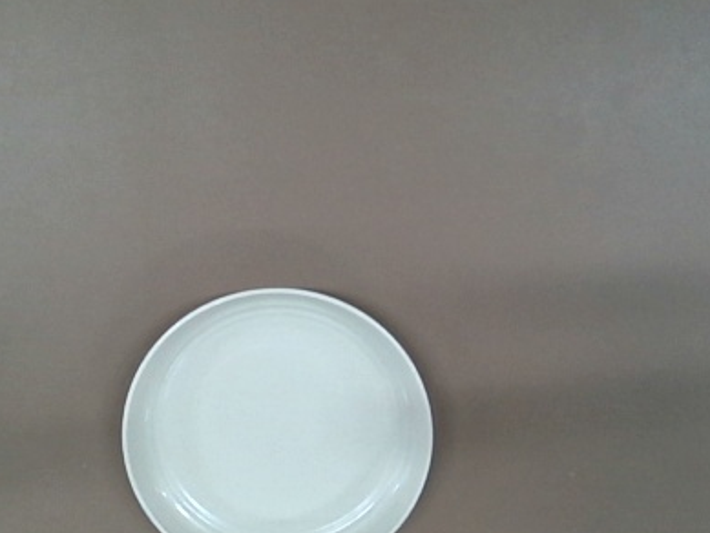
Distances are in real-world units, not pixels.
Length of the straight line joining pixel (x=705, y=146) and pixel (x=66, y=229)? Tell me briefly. Straight-line distance, pixel (x=705, y=146) to pixel (x=66, y=229): 0.408 m.
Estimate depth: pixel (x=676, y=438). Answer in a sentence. Relative to the camera, pixel (x=676, y=438) sits at a depth of 0.481 m.
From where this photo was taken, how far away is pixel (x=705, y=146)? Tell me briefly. The range from the camera to pixel (x=705, y=146) is 0.460 m.
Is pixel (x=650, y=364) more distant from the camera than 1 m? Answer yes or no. no
